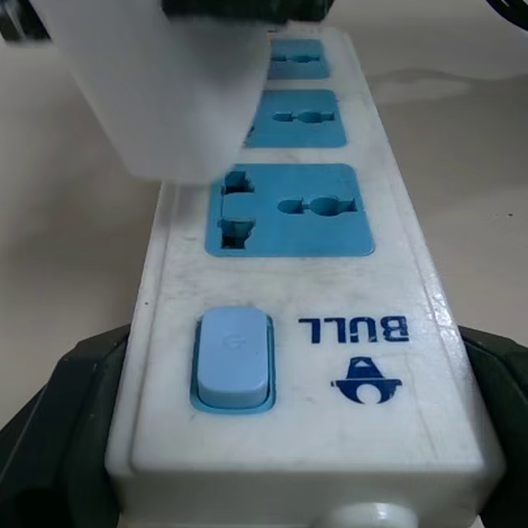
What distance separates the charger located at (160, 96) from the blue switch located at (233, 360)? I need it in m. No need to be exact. 0.04 m
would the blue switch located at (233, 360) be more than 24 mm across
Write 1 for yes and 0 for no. 0
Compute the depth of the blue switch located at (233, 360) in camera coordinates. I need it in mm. 79 mm
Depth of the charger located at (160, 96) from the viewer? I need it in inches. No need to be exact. 3 in
